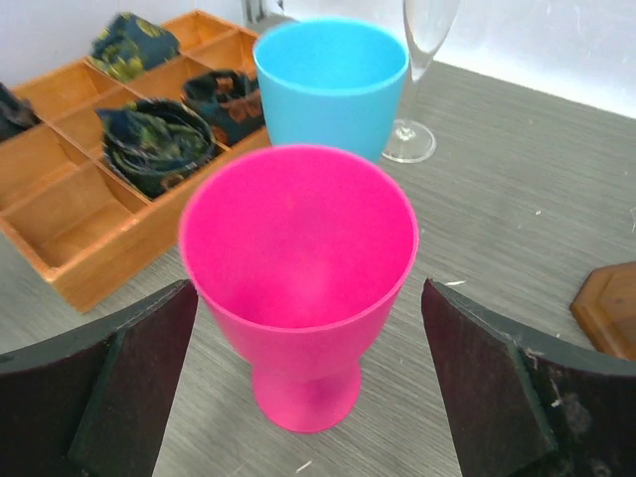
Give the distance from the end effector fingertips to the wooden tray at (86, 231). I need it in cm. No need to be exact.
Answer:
The fingertips are 28 centimetres from the wooden tray at (86, 231).
